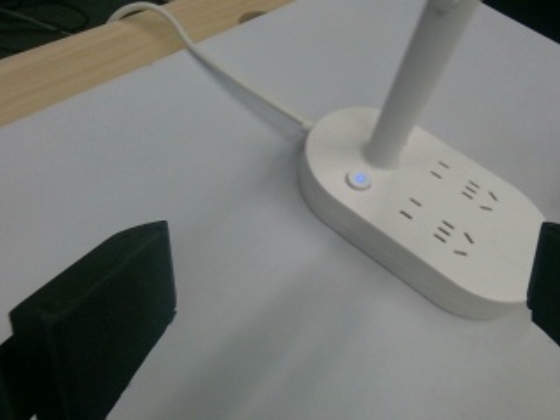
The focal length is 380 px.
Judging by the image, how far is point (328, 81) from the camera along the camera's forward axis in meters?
0.337

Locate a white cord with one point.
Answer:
(226, 77)

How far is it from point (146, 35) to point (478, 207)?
1.102 ft

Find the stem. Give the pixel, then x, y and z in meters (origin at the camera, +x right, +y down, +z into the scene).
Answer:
(419, 74), at (0.070, -0.068, 0.185)

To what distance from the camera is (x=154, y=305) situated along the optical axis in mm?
82

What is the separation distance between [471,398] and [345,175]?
147mm

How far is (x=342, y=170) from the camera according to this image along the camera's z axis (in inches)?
9.48

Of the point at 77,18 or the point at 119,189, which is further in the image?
the point at 77,18

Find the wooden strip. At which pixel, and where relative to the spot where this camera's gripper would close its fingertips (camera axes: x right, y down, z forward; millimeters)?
(76,67), offset (-193, -130, 228)

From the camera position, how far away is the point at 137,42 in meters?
0.368

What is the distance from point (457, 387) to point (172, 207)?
202mm

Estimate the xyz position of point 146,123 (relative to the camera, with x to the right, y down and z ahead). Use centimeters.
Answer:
(-9.7, -6.3, 28.7)

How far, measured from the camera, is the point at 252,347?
207 millimetres

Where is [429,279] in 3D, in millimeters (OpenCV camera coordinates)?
(88, 41, 216)

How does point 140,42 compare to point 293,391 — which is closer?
point 293,391

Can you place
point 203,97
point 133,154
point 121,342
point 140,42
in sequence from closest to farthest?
1. point 121,342
2. point 133,154
3. point 203,97
4. point 140,42

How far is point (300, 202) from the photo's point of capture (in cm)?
26.2

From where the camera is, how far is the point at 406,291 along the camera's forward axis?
23.2 cm

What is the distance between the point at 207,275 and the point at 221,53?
0.212 m

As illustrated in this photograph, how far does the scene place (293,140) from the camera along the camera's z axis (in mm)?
292
